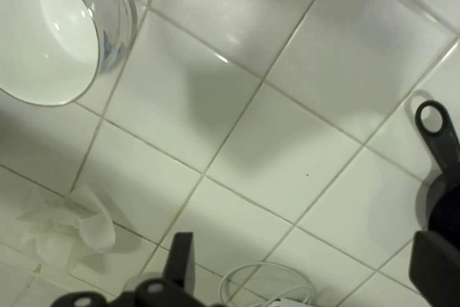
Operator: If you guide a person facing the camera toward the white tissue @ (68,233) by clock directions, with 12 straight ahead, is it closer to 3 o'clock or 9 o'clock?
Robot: 3 o'clock
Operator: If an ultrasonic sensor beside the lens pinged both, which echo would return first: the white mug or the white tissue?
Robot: The white mug
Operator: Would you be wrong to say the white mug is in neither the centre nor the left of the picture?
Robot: Yes
